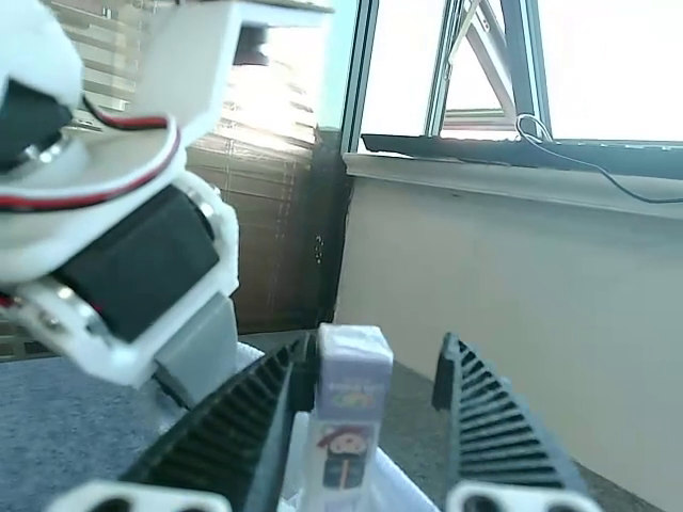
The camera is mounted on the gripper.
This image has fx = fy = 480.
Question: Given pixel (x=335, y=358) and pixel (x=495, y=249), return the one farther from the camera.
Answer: Pixel (x=495, y=249)

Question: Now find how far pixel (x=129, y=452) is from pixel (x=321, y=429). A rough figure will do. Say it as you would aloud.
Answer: Thirty-four centimetres

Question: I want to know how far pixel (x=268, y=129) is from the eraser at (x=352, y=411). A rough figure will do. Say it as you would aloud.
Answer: Sixty-one centimetres

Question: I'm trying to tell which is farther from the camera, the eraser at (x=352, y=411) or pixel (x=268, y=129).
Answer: Pixel (x=268, y=129)

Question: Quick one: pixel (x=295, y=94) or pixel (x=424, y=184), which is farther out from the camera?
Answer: Pixel (x=295, y=94)

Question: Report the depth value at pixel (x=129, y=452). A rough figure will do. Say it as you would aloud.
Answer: Thirty-nine centimetres

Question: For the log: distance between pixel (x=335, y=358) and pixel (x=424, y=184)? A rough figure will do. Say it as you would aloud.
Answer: Forty-nine centimetres

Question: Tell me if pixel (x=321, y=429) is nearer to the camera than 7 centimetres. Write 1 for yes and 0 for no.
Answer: 0

